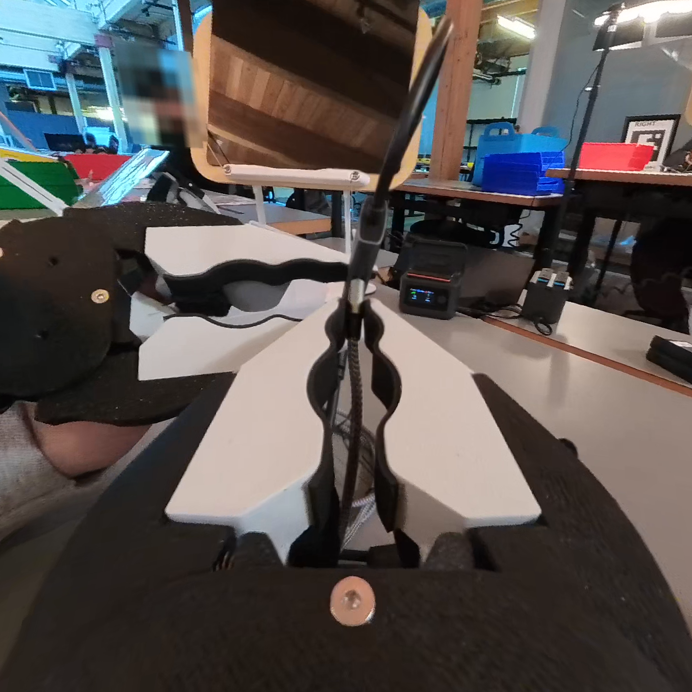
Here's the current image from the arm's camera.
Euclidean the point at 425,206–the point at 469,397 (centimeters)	234.3
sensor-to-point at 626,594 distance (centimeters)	5.4
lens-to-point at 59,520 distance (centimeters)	22.4
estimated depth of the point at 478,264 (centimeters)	60.0
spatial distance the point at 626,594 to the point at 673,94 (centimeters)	408.1
